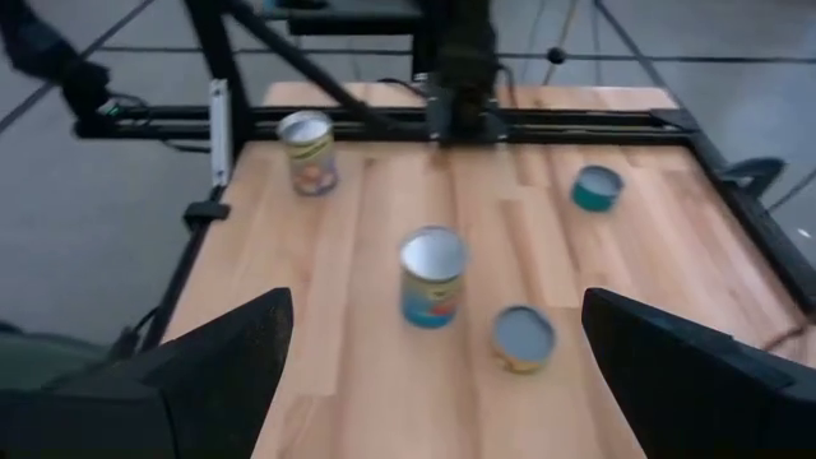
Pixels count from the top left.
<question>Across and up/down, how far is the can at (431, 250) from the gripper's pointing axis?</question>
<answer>14 millimetres right, then 106 millimetres down</answer>
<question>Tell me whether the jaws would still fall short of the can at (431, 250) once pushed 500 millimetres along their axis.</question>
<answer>Nope</answer>
